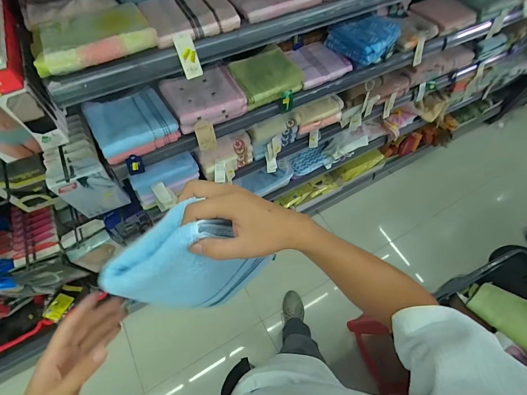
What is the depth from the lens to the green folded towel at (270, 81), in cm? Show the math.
Edge pixels: (240, 87), (296, 65)
Real span across the line of sight ≈ 17.7 cm
Span in pixels = √((296 − 240)² + (87 − 65)²) = 60 px
Focal length ≈ 280 px
Distance = focal length × real span / span in pixels = 280 × 17.7 / 60 = 82.6 cm
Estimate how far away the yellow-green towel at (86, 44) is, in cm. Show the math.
Edge pixels: (33, 61), (155, 29)
Real span across the line of sight ≈ 23.0 cm
Span in pixels = √((155 − 33)² + (61 − 29)²) = 126 px
Distance = focal length × real span / span in pixels = 280 × 23.0 / 126 = 51.1 cm
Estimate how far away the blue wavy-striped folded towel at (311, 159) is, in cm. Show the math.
Edge pixels: (292, 169), (332, 157)
Real span across the line of sight ≈ 20.6 cm
Span in pixels = √((332 − 292)² + (169 − 157)²) = 42 px
Distance = focal length × real span / span in pixels = 280 × 20.6 / 42 = 137.3 cm
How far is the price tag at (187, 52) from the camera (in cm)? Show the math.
Edge pixels: (180, 32), (195, 77)
Real span across the line of sight ≈ 9.5 cm
Span in pixels = √((195 − 180)² + (77 − 32)²) = 47 px
Distance = focal length × real span / span in pixels = 280 × 9.5 / 47 = 56.6 cm
